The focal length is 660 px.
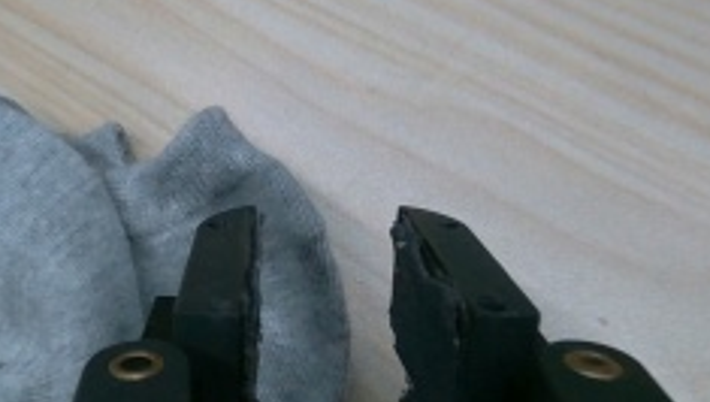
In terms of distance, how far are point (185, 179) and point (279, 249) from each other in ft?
0.067

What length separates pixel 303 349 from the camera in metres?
0.103

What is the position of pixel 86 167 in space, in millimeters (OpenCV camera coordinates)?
(-45, -6, 106)

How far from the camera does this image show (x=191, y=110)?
155 millimetres

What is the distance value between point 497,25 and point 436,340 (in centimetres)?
10.7

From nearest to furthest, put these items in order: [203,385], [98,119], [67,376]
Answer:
[203,385] → [67,376] → [98,119]

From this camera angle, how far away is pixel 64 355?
0.305ft

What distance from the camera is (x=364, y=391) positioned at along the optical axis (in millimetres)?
117

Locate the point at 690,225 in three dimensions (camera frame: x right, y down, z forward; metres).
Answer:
(0.067, 0.005, 0.142)

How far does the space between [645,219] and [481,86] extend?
0.045 meters

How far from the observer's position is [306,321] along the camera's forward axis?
0.336 ft

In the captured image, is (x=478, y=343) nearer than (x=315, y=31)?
Yes

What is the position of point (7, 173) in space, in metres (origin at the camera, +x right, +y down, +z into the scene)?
(-0.058, -0.005, 0.104)

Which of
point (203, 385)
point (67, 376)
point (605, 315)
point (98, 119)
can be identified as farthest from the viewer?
point (98, 119)

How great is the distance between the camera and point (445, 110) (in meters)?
0.155

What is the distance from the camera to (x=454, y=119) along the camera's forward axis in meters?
0.154

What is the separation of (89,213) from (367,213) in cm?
6.2

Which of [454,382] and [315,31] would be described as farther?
[315,31]

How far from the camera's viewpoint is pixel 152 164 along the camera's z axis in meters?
0.112

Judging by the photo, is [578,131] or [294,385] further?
[578,131]

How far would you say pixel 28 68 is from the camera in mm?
162

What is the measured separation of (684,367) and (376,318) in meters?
0.057

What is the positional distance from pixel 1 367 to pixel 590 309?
0.107 meters
